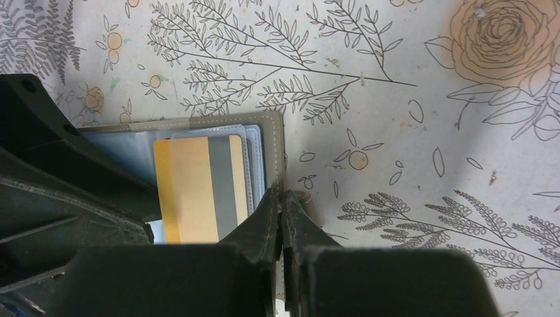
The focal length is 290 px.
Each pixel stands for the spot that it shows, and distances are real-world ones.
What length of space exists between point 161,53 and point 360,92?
0.121 m

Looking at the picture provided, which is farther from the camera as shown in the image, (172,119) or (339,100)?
(172,119)

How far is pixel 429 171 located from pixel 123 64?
192 mm

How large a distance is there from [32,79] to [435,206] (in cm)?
23.3

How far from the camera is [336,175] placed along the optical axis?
5.64 inches

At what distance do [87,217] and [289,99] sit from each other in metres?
0.113

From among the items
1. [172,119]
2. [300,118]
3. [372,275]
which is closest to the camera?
[372,275]

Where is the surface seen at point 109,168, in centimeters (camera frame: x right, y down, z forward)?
(-10.1, 0.4, 16.6)

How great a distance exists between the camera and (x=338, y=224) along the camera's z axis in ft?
0.480

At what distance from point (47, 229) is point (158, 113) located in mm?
84

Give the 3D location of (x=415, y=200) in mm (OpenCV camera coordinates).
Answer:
(61, 18, 131)

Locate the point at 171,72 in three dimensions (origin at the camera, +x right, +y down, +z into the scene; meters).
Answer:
(-0.067, -0.054, 0.172)

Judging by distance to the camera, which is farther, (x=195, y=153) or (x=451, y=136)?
(x=195, y=153)

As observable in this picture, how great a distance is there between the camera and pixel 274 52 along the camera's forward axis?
0.481 feet

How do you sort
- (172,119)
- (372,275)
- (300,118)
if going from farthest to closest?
1. (172,119)
2. (300,118)
3. (372,275)

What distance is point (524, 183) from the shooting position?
115 mm

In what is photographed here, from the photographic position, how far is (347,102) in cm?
13.7

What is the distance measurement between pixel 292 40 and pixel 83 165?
0.138 m

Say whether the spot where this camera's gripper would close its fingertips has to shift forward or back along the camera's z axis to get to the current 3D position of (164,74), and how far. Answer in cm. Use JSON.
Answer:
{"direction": "forward", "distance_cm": 2.5}

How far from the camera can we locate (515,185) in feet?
0.382

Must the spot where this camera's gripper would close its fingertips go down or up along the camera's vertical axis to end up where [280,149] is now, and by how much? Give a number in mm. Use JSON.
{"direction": "up", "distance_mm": 25}

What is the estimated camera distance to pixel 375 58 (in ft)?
0.425

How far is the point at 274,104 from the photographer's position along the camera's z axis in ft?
0.494

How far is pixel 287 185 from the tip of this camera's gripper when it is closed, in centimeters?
0.8

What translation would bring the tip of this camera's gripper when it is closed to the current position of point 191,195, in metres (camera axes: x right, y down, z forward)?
(-0.050, 0.001, 0.011)

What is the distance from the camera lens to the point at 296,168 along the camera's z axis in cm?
15.0
